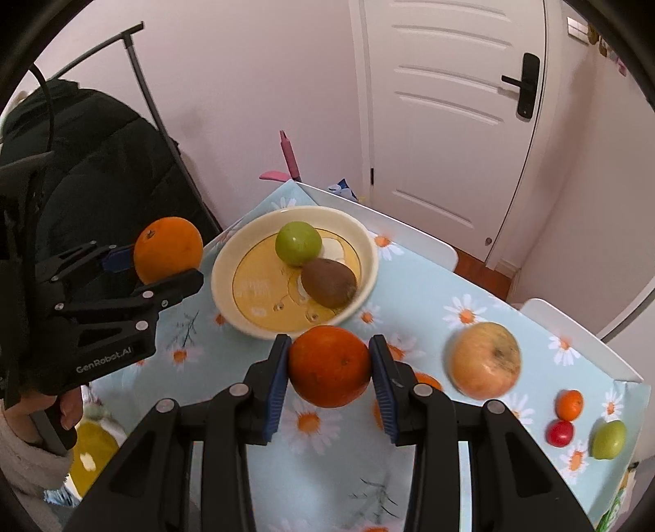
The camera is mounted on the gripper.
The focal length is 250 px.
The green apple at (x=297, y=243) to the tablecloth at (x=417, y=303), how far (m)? 0.152 m
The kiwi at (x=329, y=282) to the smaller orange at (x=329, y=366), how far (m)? 0.158 m
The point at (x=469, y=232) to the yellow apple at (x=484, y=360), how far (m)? 1.183 m
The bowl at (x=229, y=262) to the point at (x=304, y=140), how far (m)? 0.807 m
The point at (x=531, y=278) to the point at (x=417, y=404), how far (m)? 1.069 m
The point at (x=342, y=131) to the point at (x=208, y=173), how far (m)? 0.676 m
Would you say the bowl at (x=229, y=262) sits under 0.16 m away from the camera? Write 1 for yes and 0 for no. 0
